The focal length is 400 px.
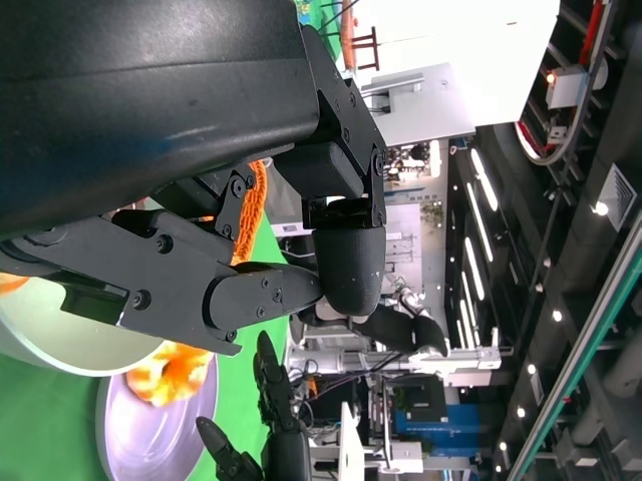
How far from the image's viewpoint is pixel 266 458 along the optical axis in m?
0.394

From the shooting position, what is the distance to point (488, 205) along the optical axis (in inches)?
234.81

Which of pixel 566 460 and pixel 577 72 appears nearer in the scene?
pixel 577 72

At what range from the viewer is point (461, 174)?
595.7cm

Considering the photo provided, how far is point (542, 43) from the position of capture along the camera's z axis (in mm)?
1949

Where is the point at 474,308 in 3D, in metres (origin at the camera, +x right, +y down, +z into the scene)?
(2.380, 1.080, 6.325)

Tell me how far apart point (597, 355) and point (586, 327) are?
655 mm

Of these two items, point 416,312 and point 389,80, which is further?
point 416,312

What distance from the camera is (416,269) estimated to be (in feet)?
19.965

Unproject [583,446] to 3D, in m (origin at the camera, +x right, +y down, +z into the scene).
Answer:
(3.351, 2.692, 5.070)

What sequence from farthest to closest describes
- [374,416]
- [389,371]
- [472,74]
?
[374,416]
[389,371]
[472,74]

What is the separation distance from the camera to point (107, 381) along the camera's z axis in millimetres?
347

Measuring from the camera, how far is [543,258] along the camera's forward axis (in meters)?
5.118

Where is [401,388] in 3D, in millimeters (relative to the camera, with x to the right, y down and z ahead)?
(617, 1227, 3263)

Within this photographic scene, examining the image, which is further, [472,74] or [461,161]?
[461,161]

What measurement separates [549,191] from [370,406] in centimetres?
372.0

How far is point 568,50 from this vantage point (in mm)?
4443

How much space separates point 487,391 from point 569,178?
11.270ft

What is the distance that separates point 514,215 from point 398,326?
4507mm

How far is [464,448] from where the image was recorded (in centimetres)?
570.2

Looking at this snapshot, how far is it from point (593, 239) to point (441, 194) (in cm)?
210.2

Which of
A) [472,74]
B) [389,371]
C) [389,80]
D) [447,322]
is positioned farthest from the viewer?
[447,322]

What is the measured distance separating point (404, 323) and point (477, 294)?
4.439 meters
